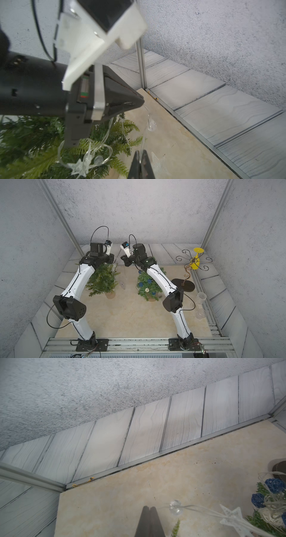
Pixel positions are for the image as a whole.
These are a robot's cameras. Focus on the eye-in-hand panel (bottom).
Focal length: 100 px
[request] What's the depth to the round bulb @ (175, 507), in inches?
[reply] 14.8 in
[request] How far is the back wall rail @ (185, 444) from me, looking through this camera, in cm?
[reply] 50.7 cm
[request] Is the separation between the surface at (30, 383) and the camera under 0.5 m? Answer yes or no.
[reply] yes
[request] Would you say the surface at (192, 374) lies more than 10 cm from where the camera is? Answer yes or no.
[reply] yes
